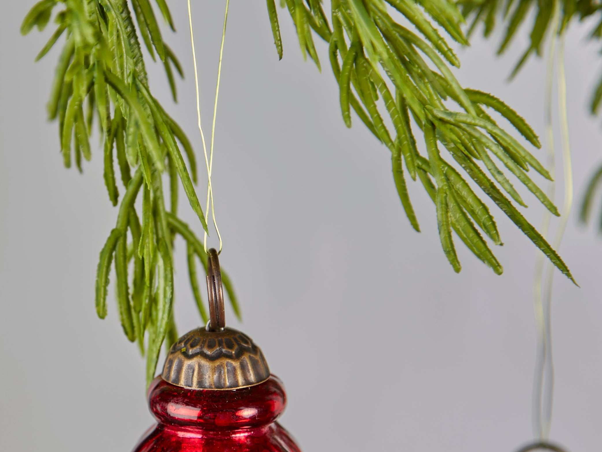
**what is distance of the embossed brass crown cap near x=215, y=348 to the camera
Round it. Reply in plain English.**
About 28 centimetres.

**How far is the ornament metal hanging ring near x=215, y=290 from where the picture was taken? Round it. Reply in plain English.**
The depth is 28 centimetres.

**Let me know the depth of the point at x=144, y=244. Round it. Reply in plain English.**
The point at x=144, y=244 sits about 27 centimetres away.

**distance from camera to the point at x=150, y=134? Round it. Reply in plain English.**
It's 26 centimetres away.

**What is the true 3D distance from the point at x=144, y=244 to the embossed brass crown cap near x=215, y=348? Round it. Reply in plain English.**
roughly 2 centimetres

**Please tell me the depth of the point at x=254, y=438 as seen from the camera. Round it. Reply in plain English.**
It's 28 centimetres away.

